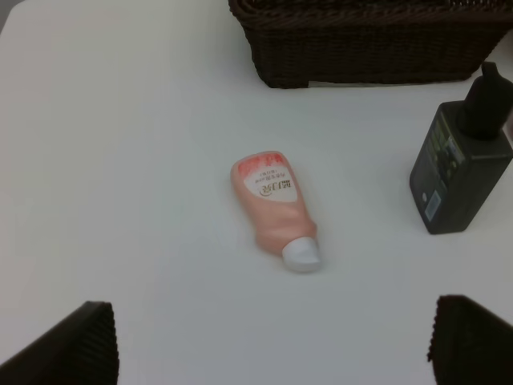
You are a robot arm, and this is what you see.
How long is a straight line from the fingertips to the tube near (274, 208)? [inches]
10.9 in
